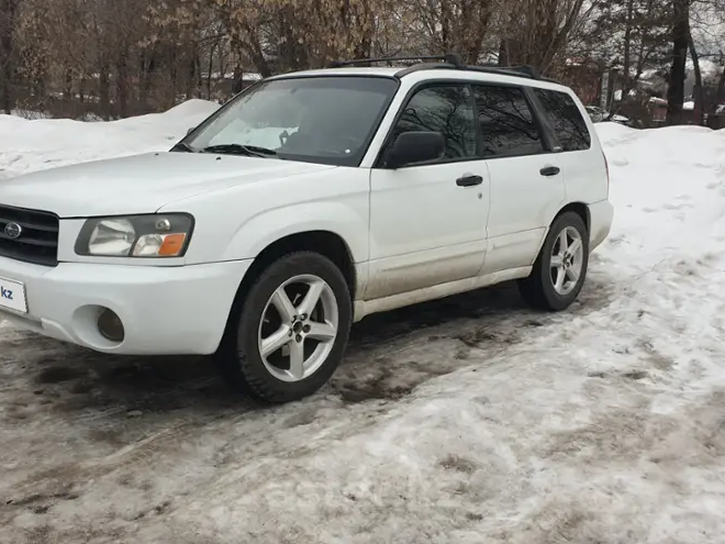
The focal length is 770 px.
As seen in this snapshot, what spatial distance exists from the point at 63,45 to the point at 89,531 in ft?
74.0

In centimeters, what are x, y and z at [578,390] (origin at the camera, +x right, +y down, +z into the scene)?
(118, 65, 424)

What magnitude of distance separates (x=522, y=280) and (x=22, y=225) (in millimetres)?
3521

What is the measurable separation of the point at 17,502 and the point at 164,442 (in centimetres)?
70

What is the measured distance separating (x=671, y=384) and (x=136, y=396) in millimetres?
2969

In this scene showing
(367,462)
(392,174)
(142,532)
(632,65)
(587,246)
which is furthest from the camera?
(632,65)

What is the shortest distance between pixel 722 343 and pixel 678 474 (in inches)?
80.6

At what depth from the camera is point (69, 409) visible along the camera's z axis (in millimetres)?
3779

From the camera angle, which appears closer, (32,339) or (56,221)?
(56,221)

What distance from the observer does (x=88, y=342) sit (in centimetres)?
342

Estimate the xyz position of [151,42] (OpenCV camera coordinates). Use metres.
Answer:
(-5.68, -6.17, 20.82)

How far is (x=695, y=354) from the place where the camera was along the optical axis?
16.1 feet

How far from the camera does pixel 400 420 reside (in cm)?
375

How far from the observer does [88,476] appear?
316 cm

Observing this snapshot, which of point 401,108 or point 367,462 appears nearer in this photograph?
point 367,462

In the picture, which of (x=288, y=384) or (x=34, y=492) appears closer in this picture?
(x=34, y=492)

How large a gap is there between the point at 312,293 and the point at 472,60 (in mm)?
11933

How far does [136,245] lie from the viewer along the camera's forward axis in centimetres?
340

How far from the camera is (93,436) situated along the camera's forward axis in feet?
11.5

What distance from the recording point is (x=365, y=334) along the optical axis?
5191 millimetres

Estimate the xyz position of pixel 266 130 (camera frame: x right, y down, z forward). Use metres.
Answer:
(-0.58, -0.85, 4.64)

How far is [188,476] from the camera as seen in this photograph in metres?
3.20

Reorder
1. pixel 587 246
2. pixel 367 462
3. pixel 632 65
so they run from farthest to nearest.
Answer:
pixel 632 65 → pixel 587 246 → pixel 367 462
